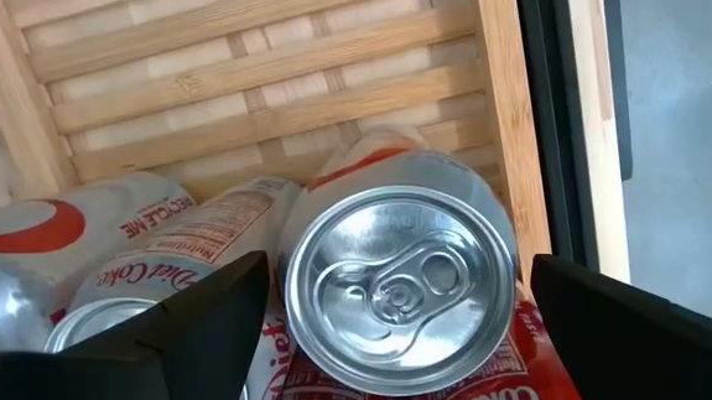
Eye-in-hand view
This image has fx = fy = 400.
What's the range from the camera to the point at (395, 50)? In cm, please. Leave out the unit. 19.6
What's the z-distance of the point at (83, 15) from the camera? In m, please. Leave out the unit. 0.202
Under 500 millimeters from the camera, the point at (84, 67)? Yes
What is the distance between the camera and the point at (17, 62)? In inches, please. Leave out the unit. 8.0
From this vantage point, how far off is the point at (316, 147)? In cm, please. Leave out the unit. 21.1
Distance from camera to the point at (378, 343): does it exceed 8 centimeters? Yes
